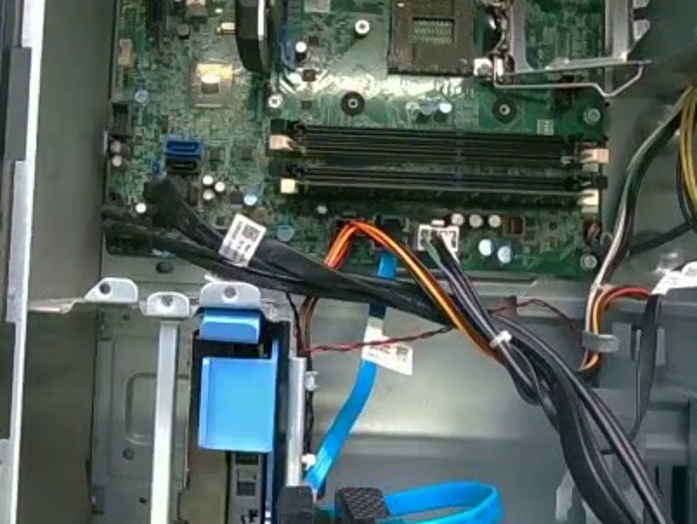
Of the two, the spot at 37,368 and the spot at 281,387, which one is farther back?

spot at 37,368

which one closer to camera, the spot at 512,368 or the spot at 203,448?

spot at 203,448

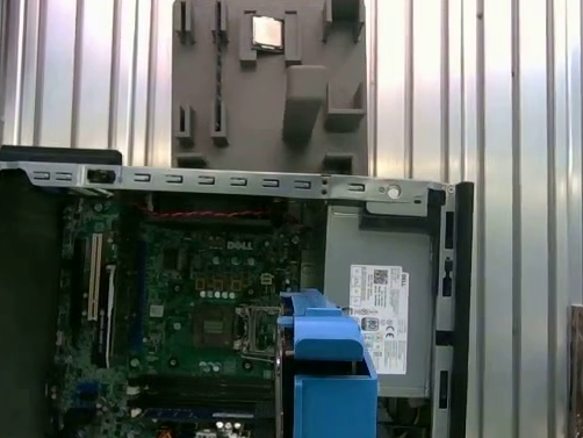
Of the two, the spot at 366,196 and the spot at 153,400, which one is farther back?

spot at 153,400

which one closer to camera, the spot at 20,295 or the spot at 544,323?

spot at 20,295

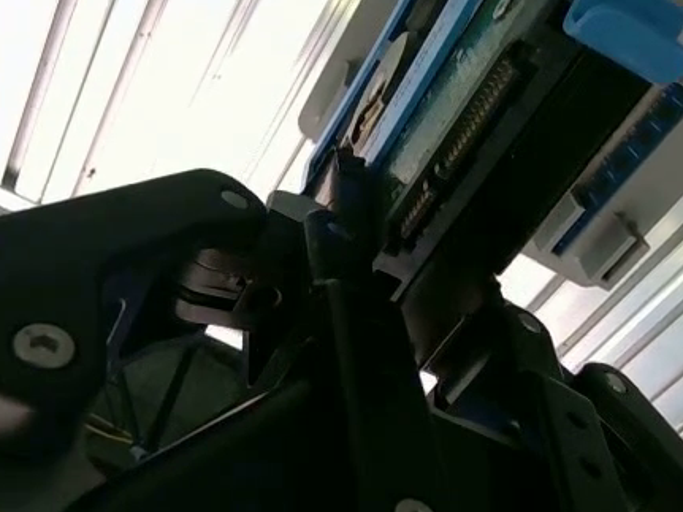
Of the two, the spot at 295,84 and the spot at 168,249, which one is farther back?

spot at 295,84

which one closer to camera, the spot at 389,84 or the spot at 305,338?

spot at 305,338

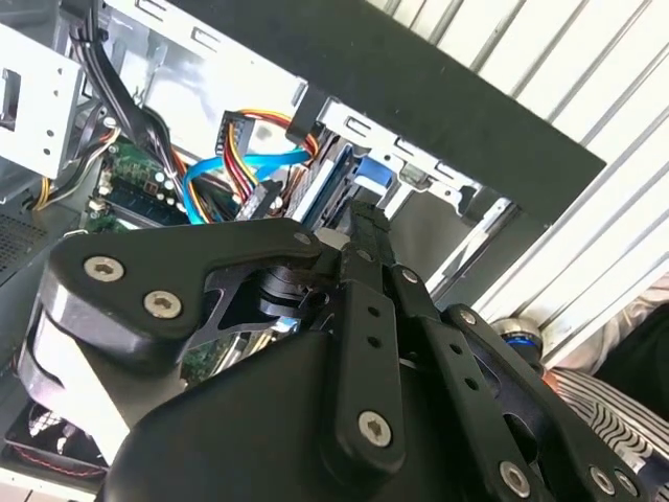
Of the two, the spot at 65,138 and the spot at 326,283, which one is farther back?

spot at 65,138

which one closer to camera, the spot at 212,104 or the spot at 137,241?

spot at 137,241

